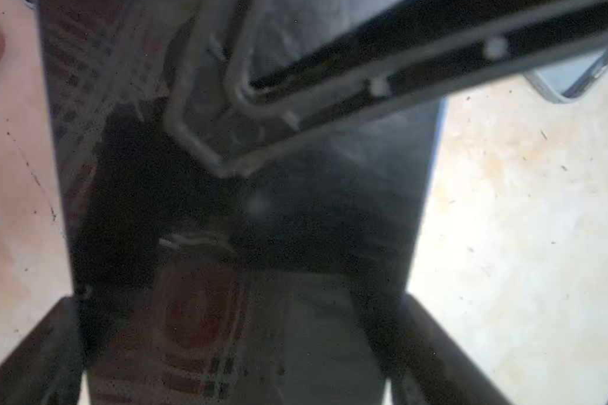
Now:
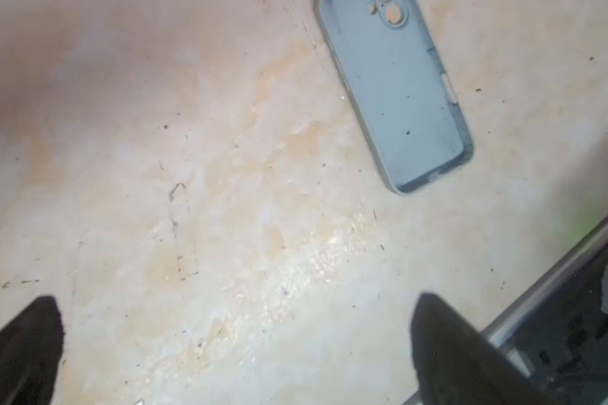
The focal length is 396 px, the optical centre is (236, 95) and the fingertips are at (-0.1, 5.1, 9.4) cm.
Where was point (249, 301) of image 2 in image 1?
[433, 273]
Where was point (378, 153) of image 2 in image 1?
[527, 68]
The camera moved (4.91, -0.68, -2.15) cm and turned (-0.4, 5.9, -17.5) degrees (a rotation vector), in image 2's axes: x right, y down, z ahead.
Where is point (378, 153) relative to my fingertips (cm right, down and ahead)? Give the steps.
In image 1: (527, 68)
Lens distortion: small
Corrected for the turn = (527, 68) rotated by (0.4, -5.9, 17.5) degrees = (464, 144)
Parallax in x = 464 - 378 = 86 px
Pixels from centre = 464 - 236 = 228 px
Depth = (focal length · move right - pixels from centre · move ahead) / parallax = (396 · 4.91 - 228 · (-2.15)) / 86 = (1944.36 - (-490.2)) / 86 = 2434.56 / 86 = 28.3 cm
Right of the camera ≈ 10.1 cm
Down from the camera ≈ 3.9 cm
From the fingertips = (right, down, depth) - fingertips = (10.1, 3.9, 28.3) - (-0.1, 5.1, 9.4) = (10.2, -1.2, 18.9) cm
Between the fingers? no
